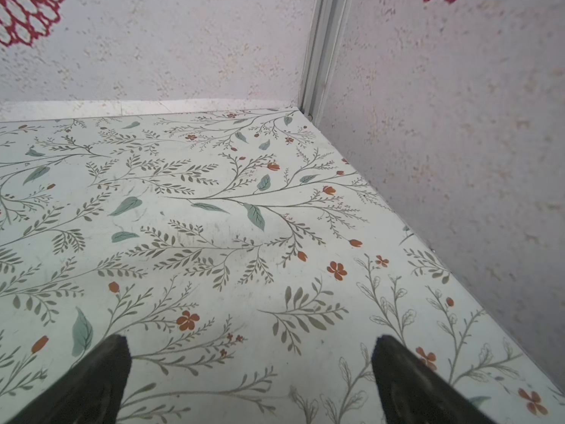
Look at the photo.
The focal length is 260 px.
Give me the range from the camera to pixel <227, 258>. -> 0.218 m
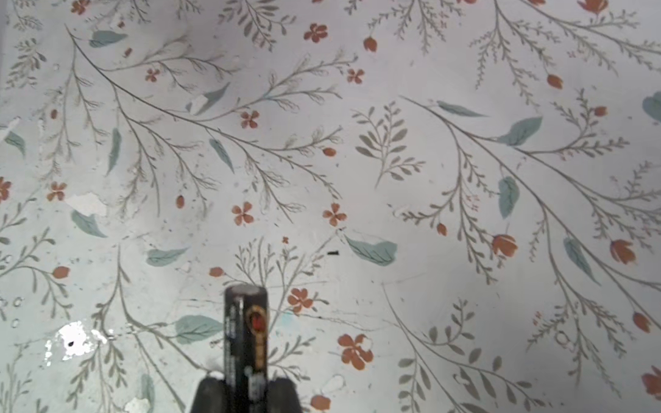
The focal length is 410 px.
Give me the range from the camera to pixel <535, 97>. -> 0.269 m
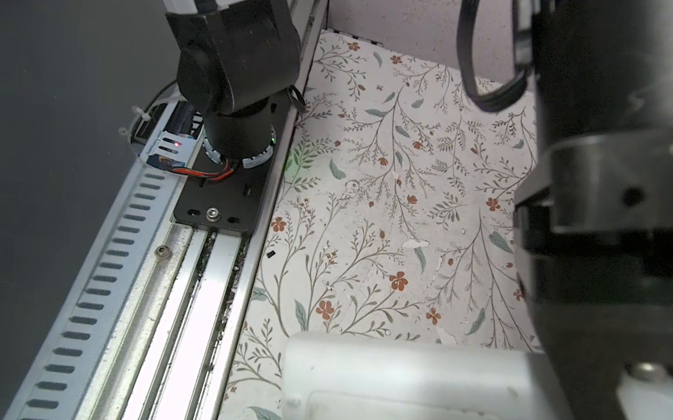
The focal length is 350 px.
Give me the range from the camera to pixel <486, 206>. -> 0.405 m
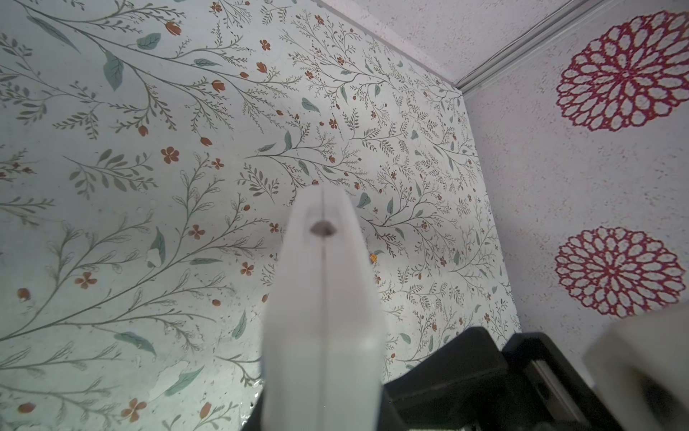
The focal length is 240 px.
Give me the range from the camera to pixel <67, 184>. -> 0.201 m
